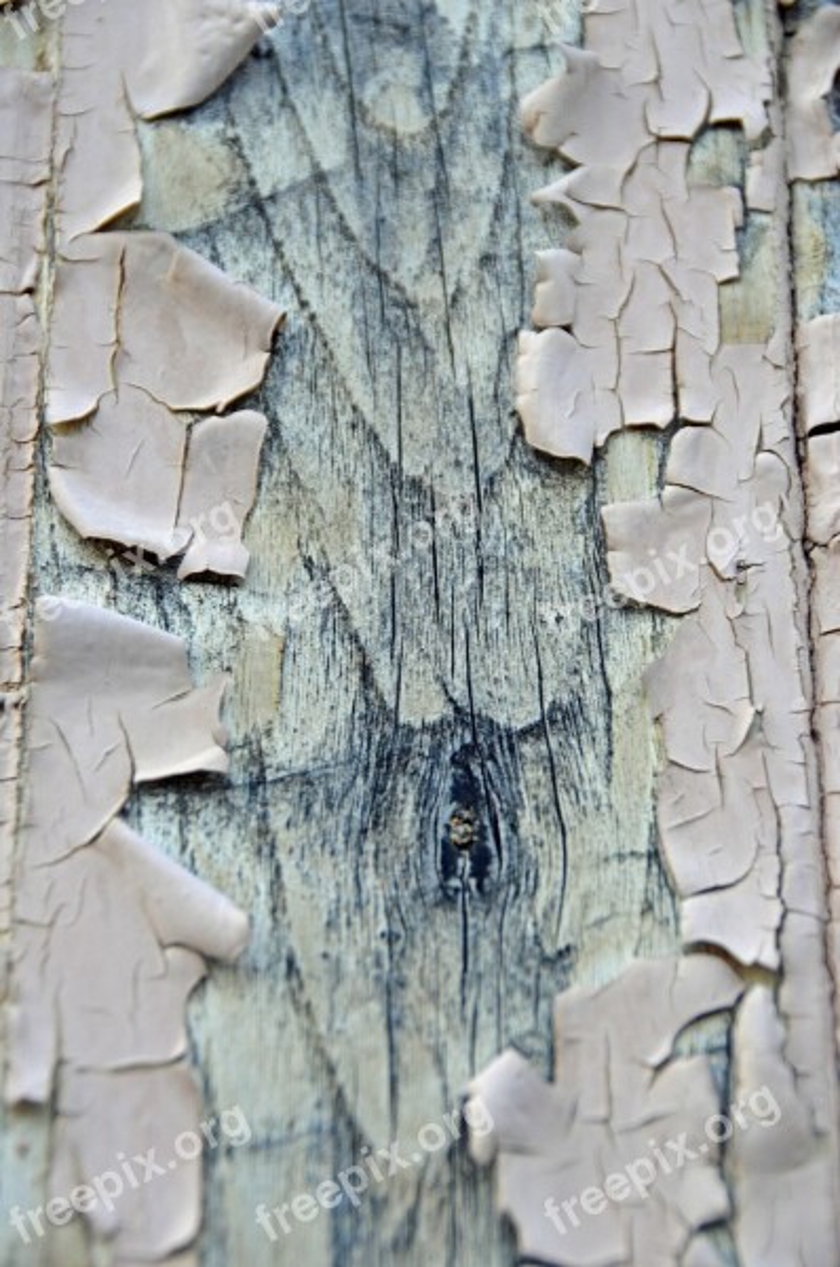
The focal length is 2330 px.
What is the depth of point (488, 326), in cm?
25.7
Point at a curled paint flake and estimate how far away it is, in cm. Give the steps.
Location: (144, 393)
Endpoints: (136, 233), (182, 575)
Size in the image = √((182 − 136)² + (575 − 233)²) = 345 px
Real size ≈ 3.7 cm
Depth = focal length × real size / size in the image = 2330 × 3.7 / 345 = 25.0 cm
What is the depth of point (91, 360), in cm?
25.0
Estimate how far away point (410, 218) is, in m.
0.260
